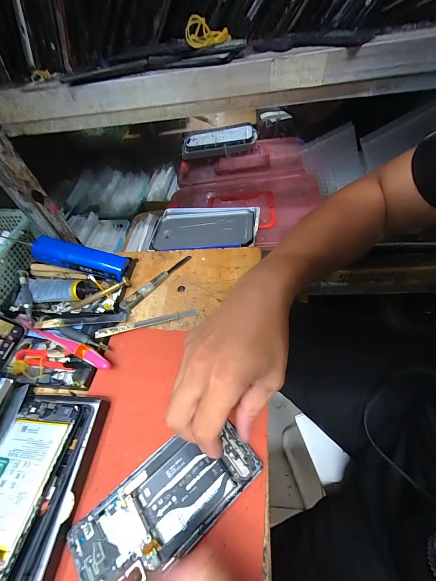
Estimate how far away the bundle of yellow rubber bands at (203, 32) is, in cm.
23.6
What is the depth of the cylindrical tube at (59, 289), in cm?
39.1
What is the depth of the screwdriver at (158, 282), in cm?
38.9
